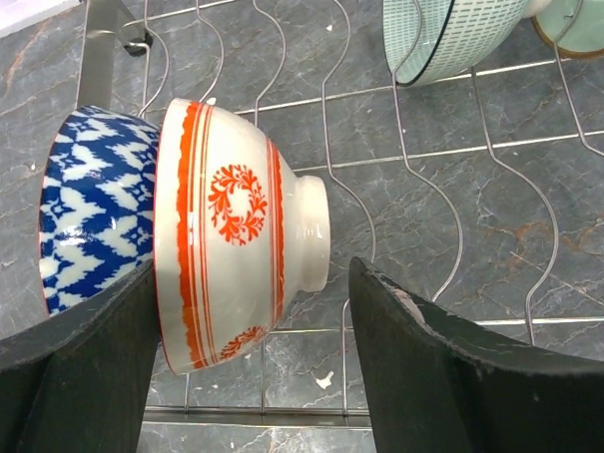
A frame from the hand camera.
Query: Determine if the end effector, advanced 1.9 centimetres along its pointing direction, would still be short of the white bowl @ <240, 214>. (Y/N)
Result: N.
